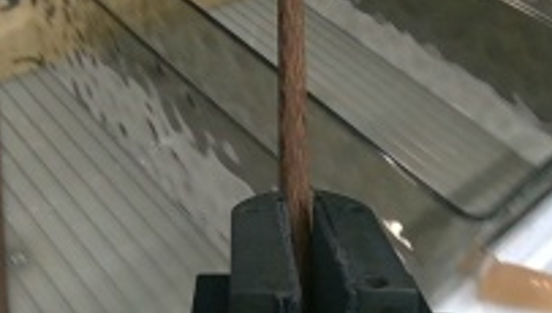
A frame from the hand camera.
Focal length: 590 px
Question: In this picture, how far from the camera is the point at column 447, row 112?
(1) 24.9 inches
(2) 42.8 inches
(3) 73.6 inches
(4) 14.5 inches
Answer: 4

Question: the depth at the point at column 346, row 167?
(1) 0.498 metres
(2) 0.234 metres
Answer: 2

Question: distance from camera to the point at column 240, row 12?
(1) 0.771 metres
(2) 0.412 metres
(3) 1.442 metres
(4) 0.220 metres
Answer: 2

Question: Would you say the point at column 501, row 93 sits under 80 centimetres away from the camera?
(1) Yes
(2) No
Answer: 1

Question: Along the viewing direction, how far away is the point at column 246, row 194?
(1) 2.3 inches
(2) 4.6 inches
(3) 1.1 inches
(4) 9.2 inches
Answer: 4

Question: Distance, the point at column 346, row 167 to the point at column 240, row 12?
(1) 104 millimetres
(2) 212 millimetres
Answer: 2

